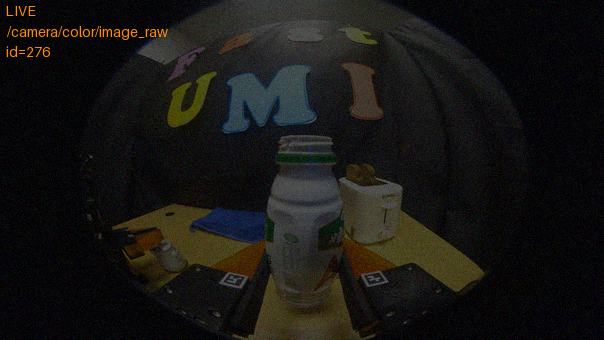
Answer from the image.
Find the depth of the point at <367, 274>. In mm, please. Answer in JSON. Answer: {"result_mm": 65}
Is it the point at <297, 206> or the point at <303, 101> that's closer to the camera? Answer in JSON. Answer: {"result": "point at <297, 206>"}
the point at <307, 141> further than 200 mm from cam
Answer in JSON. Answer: {"result": false}
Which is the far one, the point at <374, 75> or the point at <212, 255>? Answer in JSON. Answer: {"result": "point at <374, 75>"}
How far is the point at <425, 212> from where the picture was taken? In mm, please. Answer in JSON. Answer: {"result_mm": 499}
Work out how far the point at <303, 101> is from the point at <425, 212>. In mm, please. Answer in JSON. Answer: {"result_mm": 746}
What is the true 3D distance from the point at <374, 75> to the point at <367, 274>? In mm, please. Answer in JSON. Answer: {"result_mm": 757}
